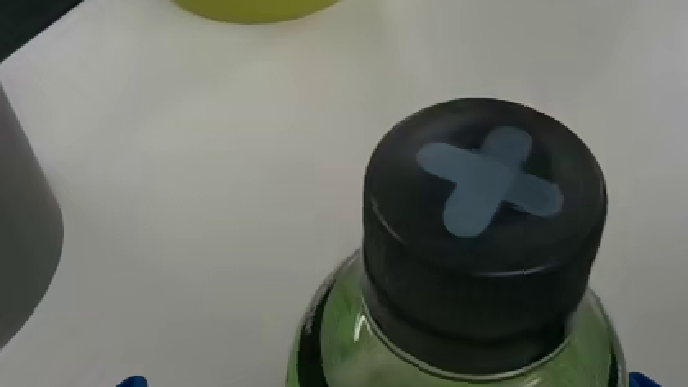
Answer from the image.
| viewer distance to the black cap | 72 mm |
| the black cap breadth | 28 mm |
